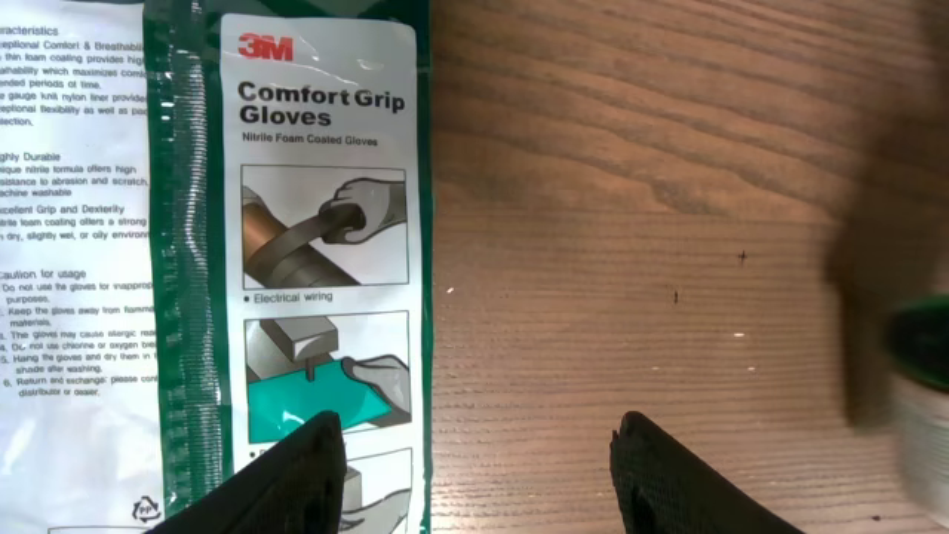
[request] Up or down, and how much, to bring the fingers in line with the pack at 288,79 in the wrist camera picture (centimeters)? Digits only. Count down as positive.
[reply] -5.9
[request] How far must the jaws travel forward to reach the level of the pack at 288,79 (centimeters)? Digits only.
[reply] 8.9
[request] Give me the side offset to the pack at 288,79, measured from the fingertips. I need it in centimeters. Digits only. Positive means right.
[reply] -5.9
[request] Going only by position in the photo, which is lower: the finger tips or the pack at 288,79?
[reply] the finger tips
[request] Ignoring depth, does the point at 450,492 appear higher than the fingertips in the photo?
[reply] no
